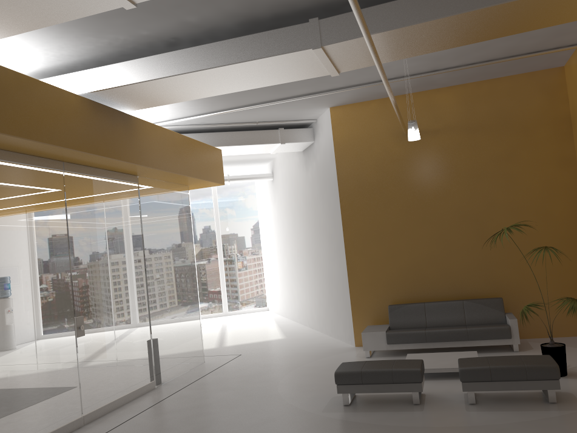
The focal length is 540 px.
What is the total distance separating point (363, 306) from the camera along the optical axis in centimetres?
991

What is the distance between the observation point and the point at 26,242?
6.03m

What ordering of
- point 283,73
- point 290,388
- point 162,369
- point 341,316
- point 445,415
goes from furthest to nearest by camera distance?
point 341,316 → point 162,369 → point 290,388 → point 283,73 → point 445,415

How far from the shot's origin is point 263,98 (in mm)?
9188

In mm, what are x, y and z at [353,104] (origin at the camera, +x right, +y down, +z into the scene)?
(1214, -2089, 10098)

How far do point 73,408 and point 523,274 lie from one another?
7.25m

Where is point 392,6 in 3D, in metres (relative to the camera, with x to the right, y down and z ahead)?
(1.07, -2.16, 5.57)

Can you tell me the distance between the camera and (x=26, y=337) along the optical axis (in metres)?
5.86

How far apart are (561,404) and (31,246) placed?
19.7 feet

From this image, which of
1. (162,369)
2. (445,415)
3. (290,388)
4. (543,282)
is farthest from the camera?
(543,282)

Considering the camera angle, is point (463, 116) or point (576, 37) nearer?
point (576, 37)

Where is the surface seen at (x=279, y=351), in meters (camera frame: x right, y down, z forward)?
(-0.17, 2.57, 10.24)

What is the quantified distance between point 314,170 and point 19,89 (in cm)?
684

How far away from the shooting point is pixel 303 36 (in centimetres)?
584

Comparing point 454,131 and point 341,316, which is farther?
point 341,316

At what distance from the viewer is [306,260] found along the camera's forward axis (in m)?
12.7

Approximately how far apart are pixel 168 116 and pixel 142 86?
3.16m

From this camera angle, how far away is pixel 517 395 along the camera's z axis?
6.09m

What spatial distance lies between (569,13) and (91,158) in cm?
574

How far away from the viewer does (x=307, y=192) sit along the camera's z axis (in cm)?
1212

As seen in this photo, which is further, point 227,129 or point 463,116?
point 227,129

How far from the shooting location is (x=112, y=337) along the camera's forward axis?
7329 mm

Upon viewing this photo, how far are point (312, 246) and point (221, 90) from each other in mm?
5813
